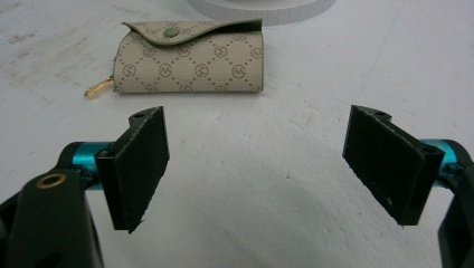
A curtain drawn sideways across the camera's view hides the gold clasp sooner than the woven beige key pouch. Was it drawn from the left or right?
left
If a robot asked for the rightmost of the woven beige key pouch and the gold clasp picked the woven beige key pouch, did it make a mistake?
no
